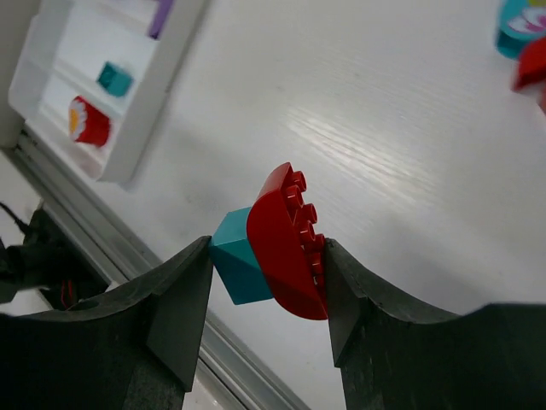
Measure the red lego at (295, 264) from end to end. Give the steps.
Actual size ≈ 6.1 cm
Edge pixels: (267, 180), (313, 319)
Apparent size = √((313 − 267)² + (319 − 180)²) = 146 px
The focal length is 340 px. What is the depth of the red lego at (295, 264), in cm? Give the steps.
Depth = focal length × actual size / apparent size = 340 × 6.1 / 146 = 14.2 cm
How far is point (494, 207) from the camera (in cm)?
24.6
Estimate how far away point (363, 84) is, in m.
0.296
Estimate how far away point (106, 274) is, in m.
0.440
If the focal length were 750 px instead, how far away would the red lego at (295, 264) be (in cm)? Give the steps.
Depth = focal length × actual size / apparent size = 750 × 6.1 / 146 = 31.3 cm
